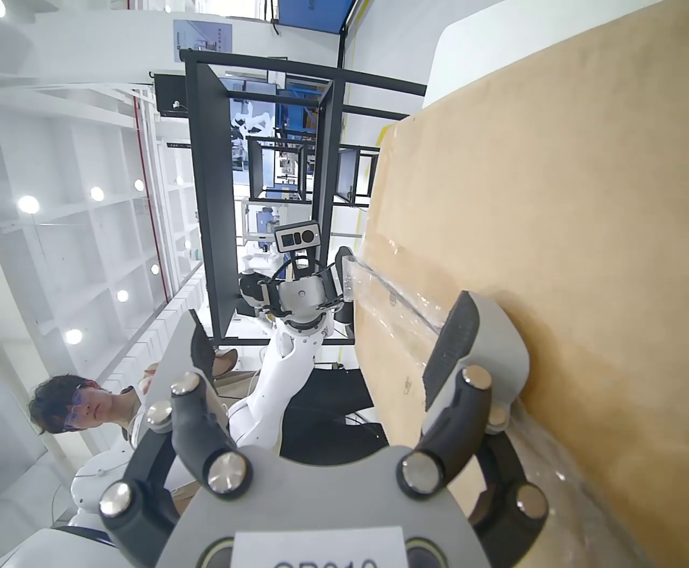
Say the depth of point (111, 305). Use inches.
163.5 in
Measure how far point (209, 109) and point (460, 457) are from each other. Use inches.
34.4 in
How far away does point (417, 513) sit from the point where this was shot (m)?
0.053 m
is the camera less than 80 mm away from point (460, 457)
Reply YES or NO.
YES
